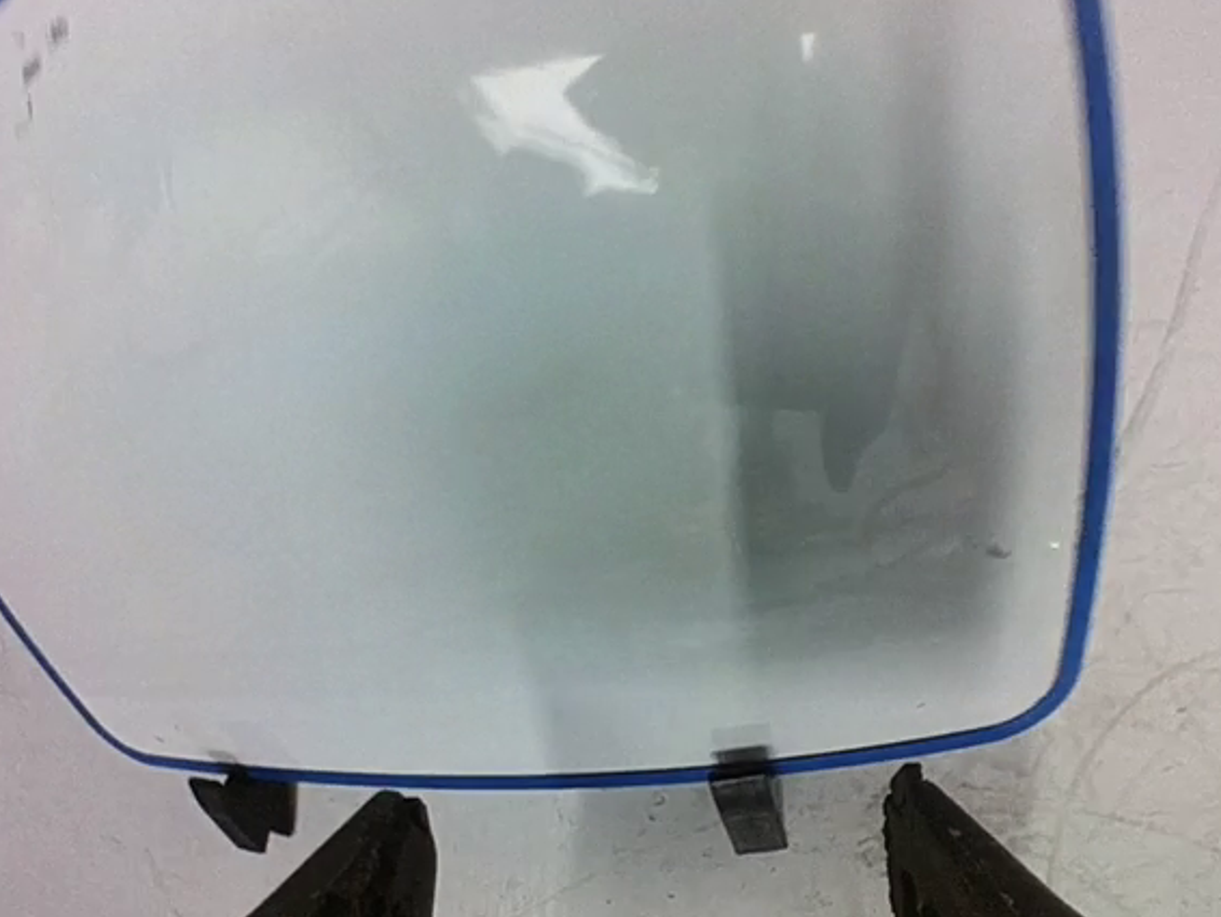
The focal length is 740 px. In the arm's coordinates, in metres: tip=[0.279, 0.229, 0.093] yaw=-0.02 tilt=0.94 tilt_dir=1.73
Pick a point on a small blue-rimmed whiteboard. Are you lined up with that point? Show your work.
Small blue-rimmed whiteboard: at (549, 363)
Going straight down, the gripper lands at: (739, 813)
Gap right in the picture ≈ -0.015 m
Gap up in the picture ≈ 0.069 m
Picture right, in the arm's axes = (cos(yaw), sin(yaw)) = (cos(-0.02), sin(-0.02)) = (1.000, -0.020)
Picture up, in the arm's axes = (-sin(yaw), cos(yaw)) = (0.020, 1.000)
Move = gap right * picture right + gap up * picture up = -0.015 * (1.000, -0.020) + 0.069 * (0.020, 1.000) = (-0.014, 0.069) m
Target = tip + move = (0.279, 0.229) + (-0.014, 0.069) = (0.265, 0.298) m
Length of the move = sqrt((-0.014)^2 + 0.069^2) = 0.070 m
Lined up (within 0.02 m)? 0.070 >= 0.02, so no
